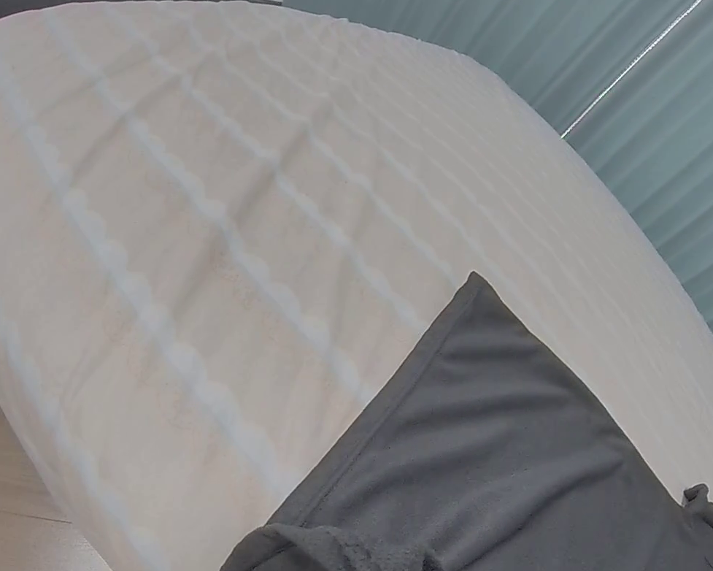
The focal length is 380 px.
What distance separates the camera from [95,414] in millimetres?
156

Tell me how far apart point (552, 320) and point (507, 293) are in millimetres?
68

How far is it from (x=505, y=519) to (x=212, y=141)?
1.188 ft

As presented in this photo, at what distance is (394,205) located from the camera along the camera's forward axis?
0.365 metres

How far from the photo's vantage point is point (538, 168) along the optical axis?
729 millimetres

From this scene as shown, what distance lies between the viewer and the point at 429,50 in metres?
0.946

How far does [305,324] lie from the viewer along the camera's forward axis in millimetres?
238

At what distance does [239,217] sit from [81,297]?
0.386ft

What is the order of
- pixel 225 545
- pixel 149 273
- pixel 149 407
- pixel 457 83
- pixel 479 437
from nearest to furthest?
1. pixel 225 545
2. pixel 149 407
3. pixel 149 273
4. pixel 479 437
5. pixel 457 83

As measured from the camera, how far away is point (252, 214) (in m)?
0.276

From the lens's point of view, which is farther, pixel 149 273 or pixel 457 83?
pixel 457 83

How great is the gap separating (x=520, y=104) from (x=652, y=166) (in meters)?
0.631

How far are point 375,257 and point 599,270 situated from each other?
464 mm

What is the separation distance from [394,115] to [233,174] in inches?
11.92

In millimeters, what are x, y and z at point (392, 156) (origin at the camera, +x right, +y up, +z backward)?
(39, 145, -429)

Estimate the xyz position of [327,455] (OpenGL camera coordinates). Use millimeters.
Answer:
(-16, -90, -189)

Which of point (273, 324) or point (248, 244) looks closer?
point (273, 324)

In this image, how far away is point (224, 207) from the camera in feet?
0.875

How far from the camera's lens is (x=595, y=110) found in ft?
4.337

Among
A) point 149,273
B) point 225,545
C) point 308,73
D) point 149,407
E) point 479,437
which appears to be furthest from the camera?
point 308,73

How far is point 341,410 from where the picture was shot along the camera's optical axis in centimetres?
21.1

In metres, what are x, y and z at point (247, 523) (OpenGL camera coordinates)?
(-0.054, -0.110, -0.152)

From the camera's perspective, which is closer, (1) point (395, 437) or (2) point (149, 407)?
(2) point (149, 407)
